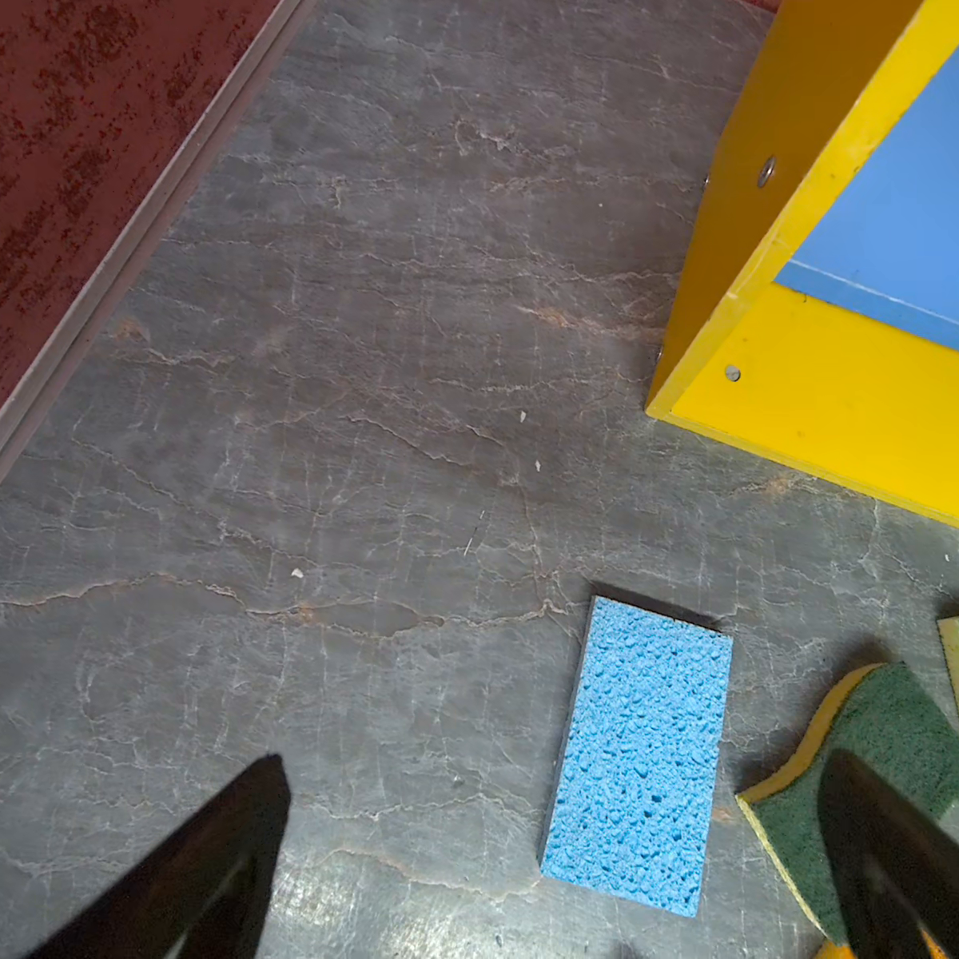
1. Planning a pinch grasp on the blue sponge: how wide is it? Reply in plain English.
The real-world width of the blue sponge is close to 7.5 cm.
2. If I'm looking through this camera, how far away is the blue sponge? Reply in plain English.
From where the picture was taken, the blue sponge is about 25.2 cm away.
